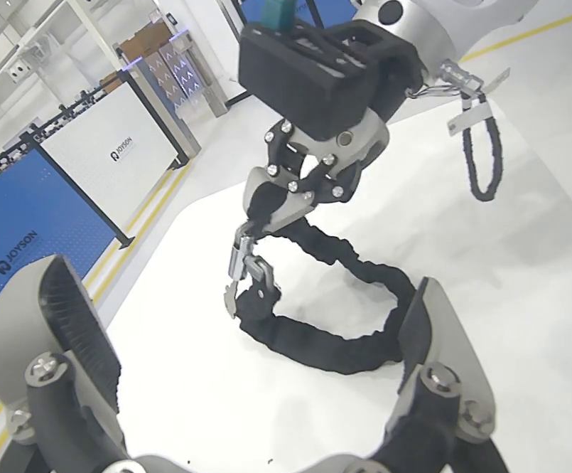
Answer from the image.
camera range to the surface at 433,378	8.2 centimetres
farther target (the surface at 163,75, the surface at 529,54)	the surface at 163,75
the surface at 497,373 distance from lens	23.3 centimetres
